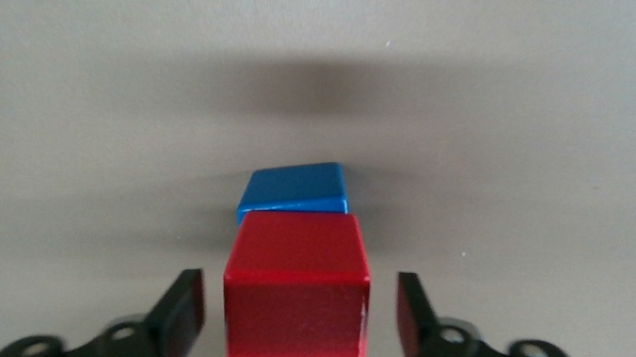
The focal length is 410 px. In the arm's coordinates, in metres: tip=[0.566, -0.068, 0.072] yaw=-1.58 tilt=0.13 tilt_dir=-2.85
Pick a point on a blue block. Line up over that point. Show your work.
Blue block: pixel (295, 191)
Where the gripper would land: (303, 288)
Offset right in the picture: about -0.004 m
Offset up in the picture: about 0.026 m
Picture right, in the arm's axes = (cos(yaw), sin(yaw)) = (cos(-1.58), sin(-1.58)) = (-0.009, -1.000)
Picture up, in the arm's axes = (-sin(yaw), cos(yaw)) = (1.000, -0.009)
Move = offset right * picture right + offset up * picture up = -0.004 * (-0.009, -1.000) + 0.026 * (1.000, -0.009) = (0.026, 0.004) m
Target = tip + move = (0.566, -0.068) + (0.026, 0.004) = (0.592, -0.064) m
Length of the move = sqrt(0.026^2 + 0.004^2) = 0.026 m
Lined up before moving (within 0.02 m)? 0.026 >= 0.02, so no
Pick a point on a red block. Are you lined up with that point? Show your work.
Red block: pixel (297, 313)
Where the gripper would land: (303, 288)
Offset right in the picture: about -0.002 m
Offset up in the picture: about 0.006 m (as if seen from straight overhead; perspective puts the point's pixel below the landing spot)
Picture right, in the arm's axes = (cos(yaw), sin(yaw)) = (cos(-1.58), sin(-1.58)) = (-0.009, -1.000)
Picture up, in the arm's axes = (-sin(yaw), cos(yaw)) = (1.000, -0.009)
Move = offset right * picture right + offset up * picture up = -0.002 * (-0.009, -1.000) + 0.006 * (1.000, -0.009) = (0.006, 0.002) m
Target = tip + move = (0.566, -0.068) + (0.006, 0.002) = (0.572, -0.066) m
Length of the move = sqrt(0.006^2 + 0.002^2) = 0.006 m
Lined up (within 0.02 m)? 0.006 < 0.02, so yes
